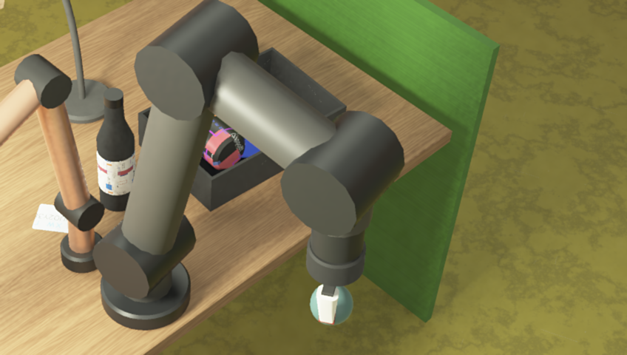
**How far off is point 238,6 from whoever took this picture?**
That's 2.36 meters.

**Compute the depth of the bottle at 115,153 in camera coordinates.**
Depth: 1.85 meters.

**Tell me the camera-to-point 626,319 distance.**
2.67 meters.

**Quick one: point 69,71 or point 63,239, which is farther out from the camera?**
I think point 69,71.

